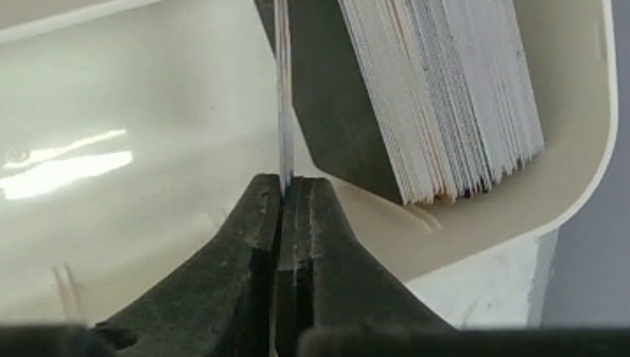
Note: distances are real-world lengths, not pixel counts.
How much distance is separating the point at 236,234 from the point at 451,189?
14.3 cm

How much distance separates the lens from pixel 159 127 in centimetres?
25.8

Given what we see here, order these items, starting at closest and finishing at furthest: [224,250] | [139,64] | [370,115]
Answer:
[224,250] < [370,115] < [139,64]

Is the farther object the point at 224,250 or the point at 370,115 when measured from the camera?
the point at 370,115

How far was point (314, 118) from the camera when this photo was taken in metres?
0.247

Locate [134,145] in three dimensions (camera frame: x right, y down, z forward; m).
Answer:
(-0.060, -0.012, 0.257)

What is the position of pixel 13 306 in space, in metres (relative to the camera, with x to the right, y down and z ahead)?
(-0.099, 0.042, 0.258)

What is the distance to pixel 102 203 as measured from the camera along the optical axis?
25.9 centimetres

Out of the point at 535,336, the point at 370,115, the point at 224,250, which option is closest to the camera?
the point at 535,336

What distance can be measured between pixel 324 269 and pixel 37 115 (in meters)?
0.173

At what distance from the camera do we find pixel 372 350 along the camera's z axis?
3.4cm

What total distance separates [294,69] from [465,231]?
73mm

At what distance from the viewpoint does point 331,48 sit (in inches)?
8.72

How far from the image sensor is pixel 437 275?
22.7 cm

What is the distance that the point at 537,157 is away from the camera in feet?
0.831

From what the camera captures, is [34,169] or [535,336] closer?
[535,336]

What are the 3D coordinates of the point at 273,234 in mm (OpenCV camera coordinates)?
(-6, 8, 111)

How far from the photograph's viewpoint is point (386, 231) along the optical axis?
23.9cm

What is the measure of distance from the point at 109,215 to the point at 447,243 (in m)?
0.113

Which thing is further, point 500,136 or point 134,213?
point 134,213

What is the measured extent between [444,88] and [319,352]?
20.2 centimetres

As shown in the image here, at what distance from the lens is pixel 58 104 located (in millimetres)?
242

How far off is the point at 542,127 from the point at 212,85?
0.113 metres
